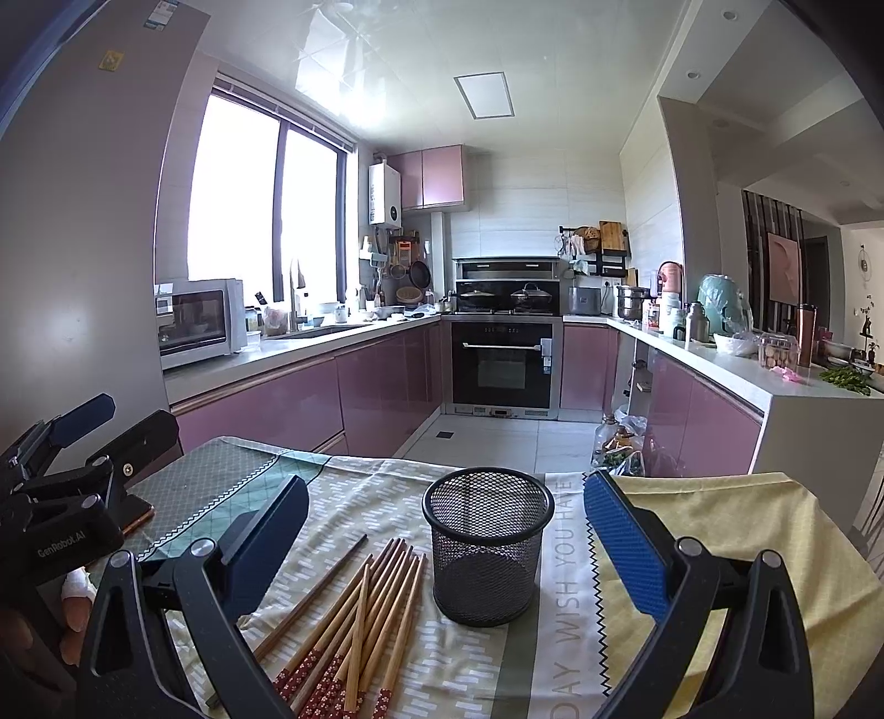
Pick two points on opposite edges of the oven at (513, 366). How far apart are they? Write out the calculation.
Real span ≈ 83.3 cm
Opposite edges: (450, 364), (560, 368)
Span in pixels = sqrt((560 - 450)^2 + (368 - 364)^2) = 110 px
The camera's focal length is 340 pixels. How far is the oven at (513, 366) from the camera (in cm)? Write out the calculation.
Distance from the camera = focal length * real span / span in pixels = 340 * 83.3 / 110 = 257.5 cm
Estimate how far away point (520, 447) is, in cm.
212.6
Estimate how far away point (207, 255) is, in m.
1.234
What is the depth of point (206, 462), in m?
0.437
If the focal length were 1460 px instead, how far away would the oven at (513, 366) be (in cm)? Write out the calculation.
Distance from the camera = focal length * real span / span in pixels = 1460 * 83.3 / 110 = 1105.6 cm
